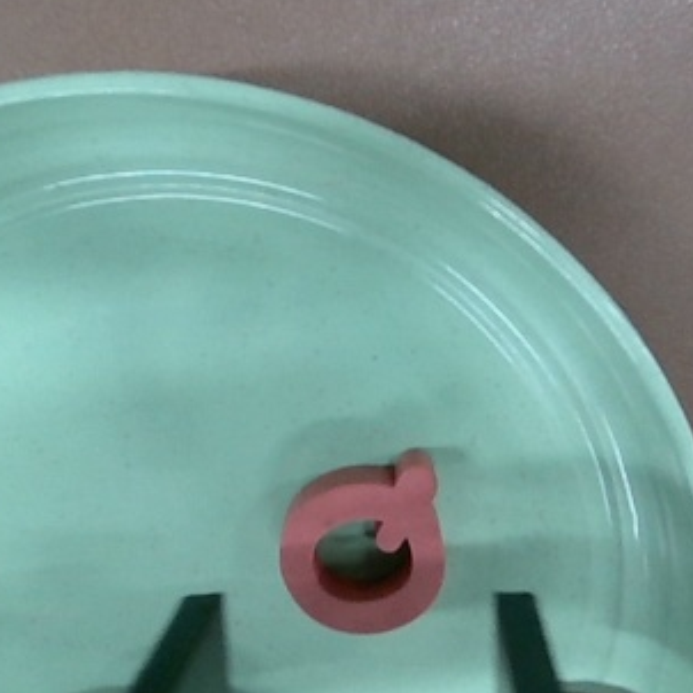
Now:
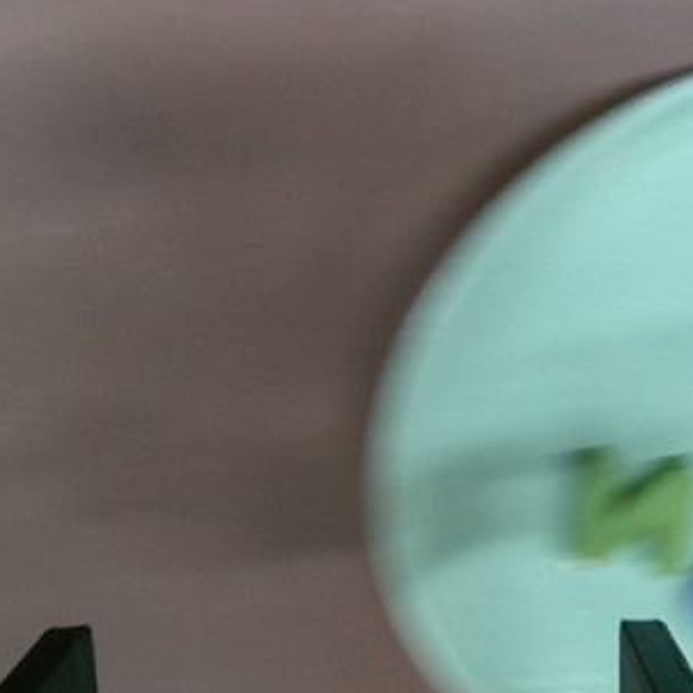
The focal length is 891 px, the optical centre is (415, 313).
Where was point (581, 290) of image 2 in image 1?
out of view
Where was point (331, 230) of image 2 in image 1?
out of view
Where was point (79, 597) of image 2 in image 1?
out of view
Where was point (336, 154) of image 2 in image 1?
out of view
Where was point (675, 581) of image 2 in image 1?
out of view
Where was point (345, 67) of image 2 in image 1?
out of view
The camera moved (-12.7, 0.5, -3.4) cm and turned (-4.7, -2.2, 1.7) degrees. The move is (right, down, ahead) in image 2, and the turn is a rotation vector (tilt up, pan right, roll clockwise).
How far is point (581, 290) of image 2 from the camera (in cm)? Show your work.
Match in image 1: out of view, so can't triangulate
Estimated depth ~ 20.3 cm
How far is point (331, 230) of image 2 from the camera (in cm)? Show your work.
Match in image 1: out of view, so can't triangulate
Estimated depth ~ 20.6 cm
